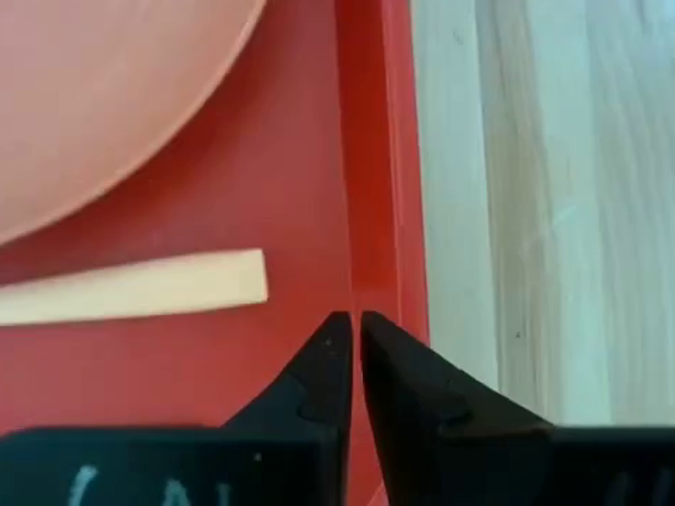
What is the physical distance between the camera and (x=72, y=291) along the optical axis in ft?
0.455

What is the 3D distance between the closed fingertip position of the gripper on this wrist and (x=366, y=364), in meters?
0.022

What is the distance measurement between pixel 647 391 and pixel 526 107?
0.133 metres

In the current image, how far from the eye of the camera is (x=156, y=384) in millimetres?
154

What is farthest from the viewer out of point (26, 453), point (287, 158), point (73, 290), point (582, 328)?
point (582, 328)

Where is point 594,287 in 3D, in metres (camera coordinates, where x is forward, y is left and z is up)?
(0.199, -0.109, -0.015)

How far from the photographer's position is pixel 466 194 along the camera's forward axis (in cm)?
18.9

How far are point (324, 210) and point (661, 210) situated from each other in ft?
0.497

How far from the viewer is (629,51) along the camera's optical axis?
0.671 feet

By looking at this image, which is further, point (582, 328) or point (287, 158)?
point (582, 328)

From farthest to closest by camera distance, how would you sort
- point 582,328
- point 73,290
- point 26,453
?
point 582,328 → point 73,290 → point 26,453

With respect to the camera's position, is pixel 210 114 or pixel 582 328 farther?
pixel 582 328

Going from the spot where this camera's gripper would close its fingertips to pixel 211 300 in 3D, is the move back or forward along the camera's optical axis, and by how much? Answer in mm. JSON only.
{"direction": "forward", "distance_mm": 37}

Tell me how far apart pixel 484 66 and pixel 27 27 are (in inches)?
6.70

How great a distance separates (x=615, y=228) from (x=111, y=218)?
0.203 meters

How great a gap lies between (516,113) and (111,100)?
0.157 meters

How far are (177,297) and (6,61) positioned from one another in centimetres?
9.7

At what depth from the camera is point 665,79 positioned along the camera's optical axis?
20.8 cm

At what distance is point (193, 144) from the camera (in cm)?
15.8

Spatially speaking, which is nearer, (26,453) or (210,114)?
(26,453)

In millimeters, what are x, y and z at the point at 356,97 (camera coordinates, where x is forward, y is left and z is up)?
(165, -7, 56)

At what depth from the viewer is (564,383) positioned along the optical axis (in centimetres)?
19.6

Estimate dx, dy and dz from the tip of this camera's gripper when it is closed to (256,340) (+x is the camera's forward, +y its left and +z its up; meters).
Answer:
(0.052, 0.033, -0.011)

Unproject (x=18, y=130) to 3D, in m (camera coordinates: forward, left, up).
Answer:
(0.142, 0.104, 0.040)

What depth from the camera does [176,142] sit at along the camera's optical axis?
6.19 inches

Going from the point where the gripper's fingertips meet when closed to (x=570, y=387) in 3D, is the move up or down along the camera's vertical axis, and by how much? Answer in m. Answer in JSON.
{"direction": "down", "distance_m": 0.037}

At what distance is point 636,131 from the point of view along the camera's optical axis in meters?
0.205
